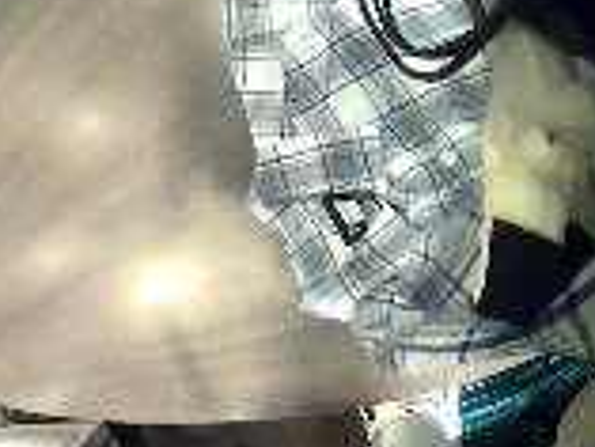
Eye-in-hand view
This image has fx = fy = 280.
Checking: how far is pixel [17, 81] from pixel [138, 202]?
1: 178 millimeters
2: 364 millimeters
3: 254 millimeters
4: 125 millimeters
3
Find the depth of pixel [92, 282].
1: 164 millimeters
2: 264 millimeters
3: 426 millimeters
2
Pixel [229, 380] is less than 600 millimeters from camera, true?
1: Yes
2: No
1
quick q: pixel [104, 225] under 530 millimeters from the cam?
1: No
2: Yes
2
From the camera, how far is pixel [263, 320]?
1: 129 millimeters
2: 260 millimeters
2
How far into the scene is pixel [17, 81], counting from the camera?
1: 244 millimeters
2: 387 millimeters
1
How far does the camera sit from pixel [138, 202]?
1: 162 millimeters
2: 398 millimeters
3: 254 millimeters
3
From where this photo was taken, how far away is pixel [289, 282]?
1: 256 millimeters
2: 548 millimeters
1
